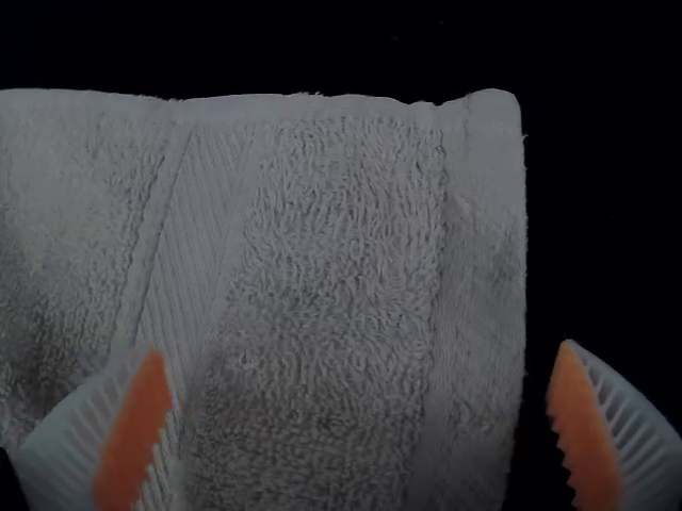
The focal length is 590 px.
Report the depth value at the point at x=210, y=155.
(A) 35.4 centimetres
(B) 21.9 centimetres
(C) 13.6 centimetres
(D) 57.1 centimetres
C
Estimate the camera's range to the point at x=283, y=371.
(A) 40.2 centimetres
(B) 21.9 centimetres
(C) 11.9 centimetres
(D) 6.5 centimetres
C
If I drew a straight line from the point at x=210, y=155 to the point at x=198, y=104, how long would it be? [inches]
0.7 inches
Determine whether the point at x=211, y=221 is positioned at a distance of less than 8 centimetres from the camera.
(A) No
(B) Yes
A
